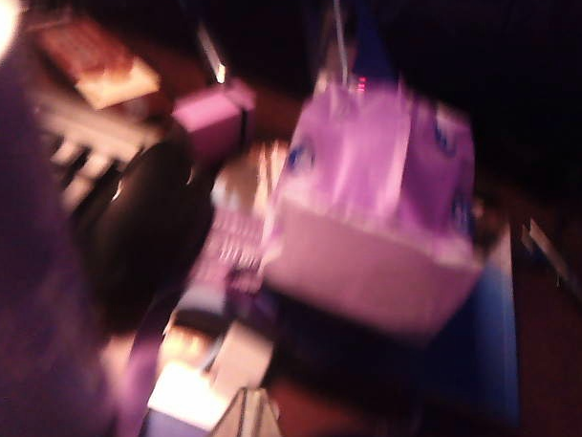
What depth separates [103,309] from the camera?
227 mm

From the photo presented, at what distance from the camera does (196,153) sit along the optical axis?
30.0cm

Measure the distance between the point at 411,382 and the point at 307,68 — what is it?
297mm

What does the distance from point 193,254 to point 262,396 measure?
172 millimetres

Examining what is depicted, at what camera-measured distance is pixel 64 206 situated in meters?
0.112

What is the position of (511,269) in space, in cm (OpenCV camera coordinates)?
(15.3, 3.5, 30.1)

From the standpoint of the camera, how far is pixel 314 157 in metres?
0.231

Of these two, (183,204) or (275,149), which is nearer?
(183,204)

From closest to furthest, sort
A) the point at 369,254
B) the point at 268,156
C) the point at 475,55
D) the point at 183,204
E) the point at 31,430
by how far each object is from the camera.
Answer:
1. the point at 31,430
2. the point at 369,254
3. the point at 183,204
4. the point at 268,156
5. the point at 475,55

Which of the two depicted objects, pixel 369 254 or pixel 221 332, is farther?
pixel 221 332

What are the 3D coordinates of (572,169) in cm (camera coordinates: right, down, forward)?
(25.2, -4.4, 38.7)

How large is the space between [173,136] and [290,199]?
0.112 m

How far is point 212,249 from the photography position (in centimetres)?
26.2

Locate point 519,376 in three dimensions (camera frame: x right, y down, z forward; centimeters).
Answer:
(13.1, 9.1, 24.9)

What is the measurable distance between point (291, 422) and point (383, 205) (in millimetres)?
114

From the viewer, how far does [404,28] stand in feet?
1.696

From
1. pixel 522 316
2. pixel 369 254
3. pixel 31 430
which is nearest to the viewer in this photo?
pixel 31 430

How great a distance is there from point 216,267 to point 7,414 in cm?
14.3

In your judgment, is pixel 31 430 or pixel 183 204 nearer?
pixel 31 430

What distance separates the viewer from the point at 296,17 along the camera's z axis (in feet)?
1.519

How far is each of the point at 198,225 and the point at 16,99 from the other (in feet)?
0.582

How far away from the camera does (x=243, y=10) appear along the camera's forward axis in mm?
483

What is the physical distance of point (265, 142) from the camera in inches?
13.57
